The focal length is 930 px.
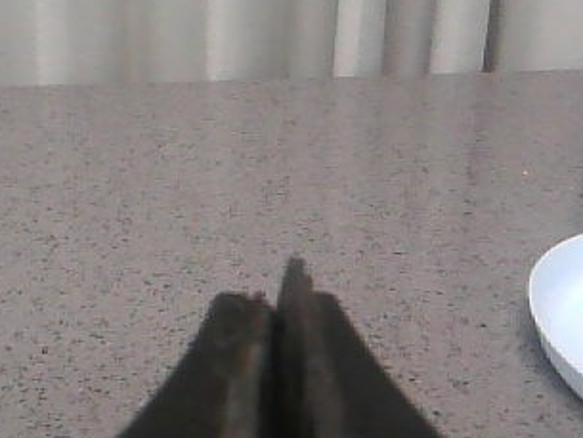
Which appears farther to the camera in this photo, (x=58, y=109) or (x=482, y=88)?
(x=482, y=88)

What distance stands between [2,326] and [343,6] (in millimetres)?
427

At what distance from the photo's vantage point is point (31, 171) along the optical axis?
580 millimetres

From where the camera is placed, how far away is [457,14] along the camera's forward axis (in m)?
0.773

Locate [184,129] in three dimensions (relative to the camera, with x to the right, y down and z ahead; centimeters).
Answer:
(-7.5, -6.3, 65.5)

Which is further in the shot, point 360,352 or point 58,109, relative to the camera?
point 58,109

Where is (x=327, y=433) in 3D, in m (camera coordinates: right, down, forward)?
(0.003, 0.019, 0.086)

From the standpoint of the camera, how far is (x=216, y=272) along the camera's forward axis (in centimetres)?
48.2

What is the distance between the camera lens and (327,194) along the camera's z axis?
1.868 feet

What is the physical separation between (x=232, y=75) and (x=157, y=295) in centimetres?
33.3

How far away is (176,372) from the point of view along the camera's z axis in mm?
99

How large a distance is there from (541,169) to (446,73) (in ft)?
0.647

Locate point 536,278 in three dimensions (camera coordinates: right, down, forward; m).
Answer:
(0.115, 0.028, 0.448)

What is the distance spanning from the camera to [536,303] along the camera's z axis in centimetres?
43.3

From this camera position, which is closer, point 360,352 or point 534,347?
point 360,352

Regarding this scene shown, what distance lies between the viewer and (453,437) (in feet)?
1.237

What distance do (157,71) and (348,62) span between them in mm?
158

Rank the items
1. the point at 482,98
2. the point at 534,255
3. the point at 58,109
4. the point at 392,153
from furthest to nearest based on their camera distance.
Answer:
the point at 482,98, the point at 58,109, the point at 392,153, the point at 534,255

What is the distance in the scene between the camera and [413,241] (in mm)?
519

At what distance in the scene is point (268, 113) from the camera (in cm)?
68.9

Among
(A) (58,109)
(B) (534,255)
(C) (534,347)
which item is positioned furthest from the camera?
(A) (58,109)

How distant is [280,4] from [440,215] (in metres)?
0.280

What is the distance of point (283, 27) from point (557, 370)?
0.425 m
